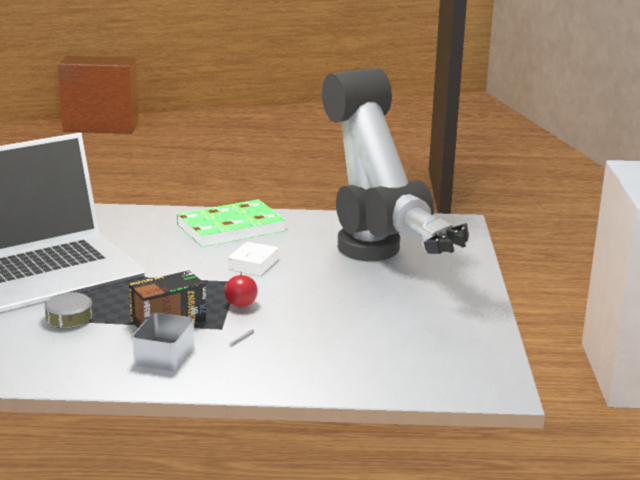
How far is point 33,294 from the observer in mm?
2081

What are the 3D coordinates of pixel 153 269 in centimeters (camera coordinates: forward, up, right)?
(222.6, -6.0, -33.9)

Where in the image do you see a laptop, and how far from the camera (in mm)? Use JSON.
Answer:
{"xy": [52, 225], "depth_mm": 2306}

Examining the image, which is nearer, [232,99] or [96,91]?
[96,91]

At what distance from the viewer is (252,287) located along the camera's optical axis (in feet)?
6.744

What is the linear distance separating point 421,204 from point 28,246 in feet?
2.691

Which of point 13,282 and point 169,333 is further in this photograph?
point 13,282

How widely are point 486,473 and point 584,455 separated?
0.280m

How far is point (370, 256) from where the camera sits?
2.279 meters

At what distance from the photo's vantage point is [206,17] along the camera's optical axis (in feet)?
17.670

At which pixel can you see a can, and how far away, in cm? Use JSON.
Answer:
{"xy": [68, 310], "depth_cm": 197.4}

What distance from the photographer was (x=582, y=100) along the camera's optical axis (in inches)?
197.72

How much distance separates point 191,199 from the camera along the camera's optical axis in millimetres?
4422

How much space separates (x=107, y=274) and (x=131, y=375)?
38.0 centimetres

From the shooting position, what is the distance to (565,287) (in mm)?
3749

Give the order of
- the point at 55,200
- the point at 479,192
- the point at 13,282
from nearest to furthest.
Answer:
the point at 13,282
the point at 55,200
the point at 479,192

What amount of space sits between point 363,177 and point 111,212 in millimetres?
619

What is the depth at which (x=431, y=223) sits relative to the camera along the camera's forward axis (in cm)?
210.0

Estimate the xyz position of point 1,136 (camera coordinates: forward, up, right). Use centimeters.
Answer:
(509.9, 48.2, -148.4)
